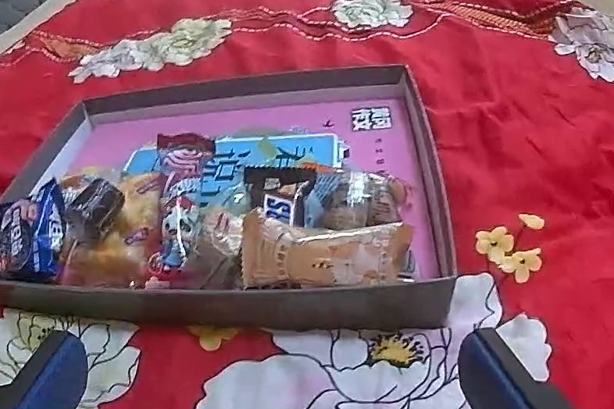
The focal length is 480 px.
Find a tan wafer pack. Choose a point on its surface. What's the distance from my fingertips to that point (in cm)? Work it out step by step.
Where the fingertips would meet: pixel (279, 331), depth: about 12.9 cm
Tan wafer pack: pixel (329, 250), depth: about 21.1 cm
Ahead = object depth - fingertip depth = 21.1 - 12.9 = 8.2 cm
Right of the fingertips: about 2.3 cm
Down from the fingertips: about -1.4 cm
Total distance = sqrt(ahead^2 + right^2 + down^2) = sqrt(8.2^2 + 2.3^2 + (-1.4)^2) = 8.6 cm
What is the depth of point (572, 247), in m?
0.242
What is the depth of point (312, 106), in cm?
40.0
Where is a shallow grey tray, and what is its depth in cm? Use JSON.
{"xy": [204, 305], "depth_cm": 23.3}
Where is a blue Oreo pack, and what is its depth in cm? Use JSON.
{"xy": [32, 235], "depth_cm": 26.3}
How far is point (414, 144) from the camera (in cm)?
33.6
